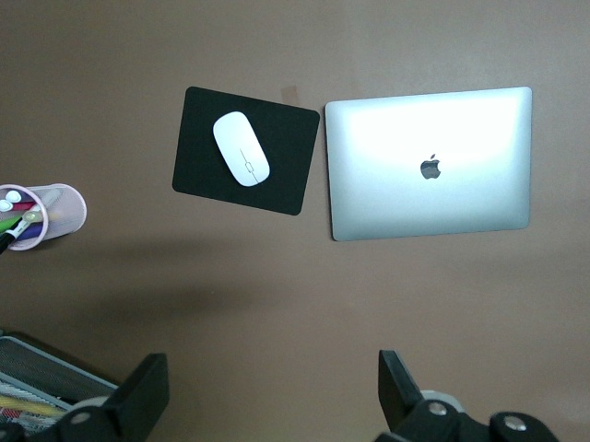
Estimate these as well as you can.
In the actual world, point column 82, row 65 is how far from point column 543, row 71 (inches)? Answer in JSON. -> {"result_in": 26.9}
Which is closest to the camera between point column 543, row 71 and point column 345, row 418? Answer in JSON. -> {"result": "point column 543, row 71"}
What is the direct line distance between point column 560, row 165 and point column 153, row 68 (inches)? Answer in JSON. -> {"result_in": 24.8}
